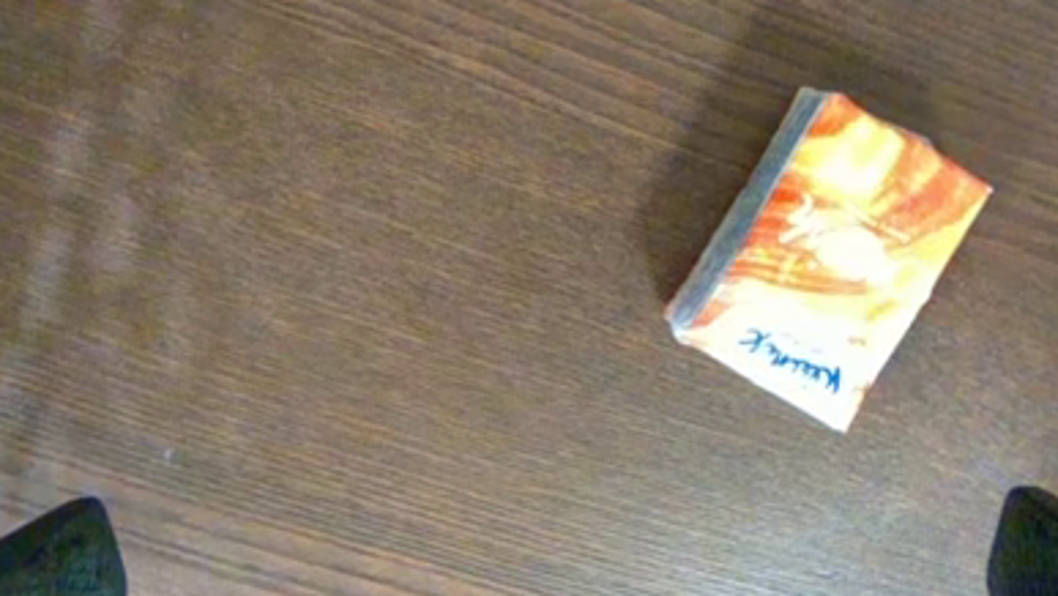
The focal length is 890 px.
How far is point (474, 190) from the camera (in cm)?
25.1
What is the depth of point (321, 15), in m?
0.25
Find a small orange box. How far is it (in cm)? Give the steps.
Location: (835, 255)
Opposite edges: (750, 380), (904, 128)
Apparent span = sqrt((904 - 750)^2 + (380 - 128)^2) = 295 px
True span ≈ 7.4 cm
Depth = focal length * true span / apparent span = 890 * 7.4 / 295 = 22.3 cm
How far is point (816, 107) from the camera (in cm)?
22.1
